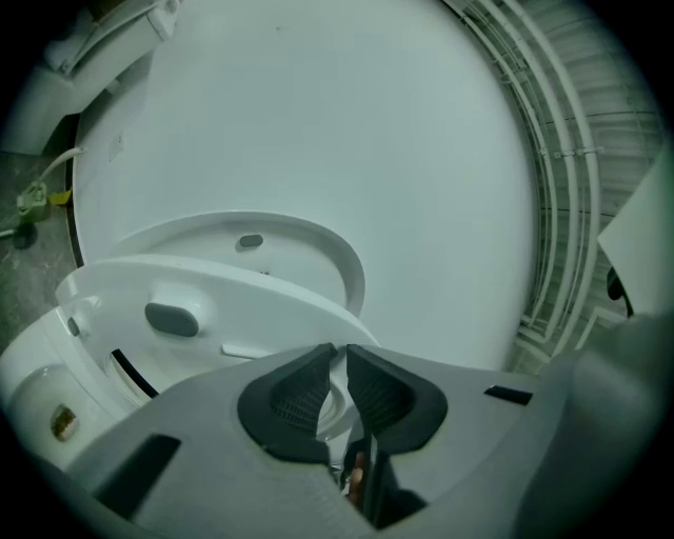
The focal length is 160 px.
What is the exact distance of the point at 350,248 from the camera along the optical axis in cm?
35.4

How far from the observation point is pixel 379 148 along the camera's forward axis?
1.132 feet

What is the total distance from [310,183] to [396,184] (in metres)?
0.226

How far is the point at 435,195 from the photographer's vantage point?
432mm

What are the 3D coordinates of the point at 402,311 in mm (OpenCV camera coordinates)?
(211, 141, 478)

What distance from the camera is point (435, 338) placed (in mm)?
571

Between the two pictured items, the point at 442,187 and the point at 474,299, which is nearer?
the point at 442,187

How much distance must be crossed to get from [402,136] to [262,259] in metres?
0.495

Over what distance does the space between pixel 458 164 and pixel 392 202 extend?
0.380 meters

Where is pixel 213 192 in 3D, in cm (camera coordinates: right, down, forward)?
(-26.2, -15.9, 26.9)

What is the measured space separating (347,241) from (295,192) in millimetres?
162

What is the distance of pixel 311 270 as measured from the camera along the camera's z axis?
349 millimetres

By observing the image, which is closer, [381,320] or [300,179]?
[300,179]

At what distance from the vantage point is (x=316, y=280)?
360 millimetres

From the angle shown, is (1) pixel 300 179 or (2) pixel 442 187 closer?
(1) pixel 300 179

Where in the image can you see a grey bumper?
(172, 319)

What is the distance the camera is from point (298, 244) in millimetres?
324

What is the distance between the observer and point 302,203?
1.085 feet
